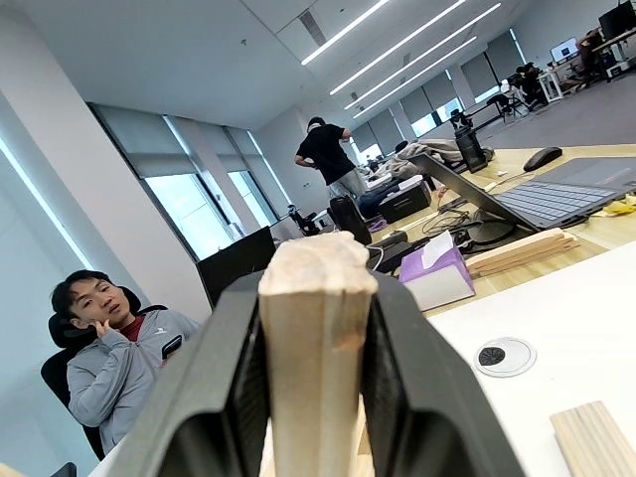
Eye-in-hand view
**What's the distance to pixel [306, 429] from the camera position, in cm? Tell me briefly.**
Looks like 8.1 centimeters.

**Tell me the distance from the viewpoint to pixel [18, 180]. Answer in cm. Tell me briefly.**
The camera is 151.5 centimeters from pixel [18, 180].

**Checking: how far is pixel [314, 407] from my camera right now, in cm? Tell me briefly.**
It's roughly 7.9 centimeters from the lens.

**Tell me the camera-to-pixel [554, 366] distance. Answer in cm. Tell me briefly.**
Around 27.1 centimeters.

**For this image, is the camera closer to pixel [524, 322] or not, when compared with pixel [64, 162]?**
Yep.

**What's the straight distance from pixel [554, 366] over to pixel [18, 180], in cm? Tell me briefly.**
It's about 218.8 centimeters.

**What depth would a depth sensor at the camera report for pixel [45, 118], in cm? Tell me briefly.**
The depth is 155.0 centimeters.

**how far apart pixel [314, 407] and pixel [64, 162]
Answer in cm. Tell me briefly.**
My estimate is 202.6 centimeters.

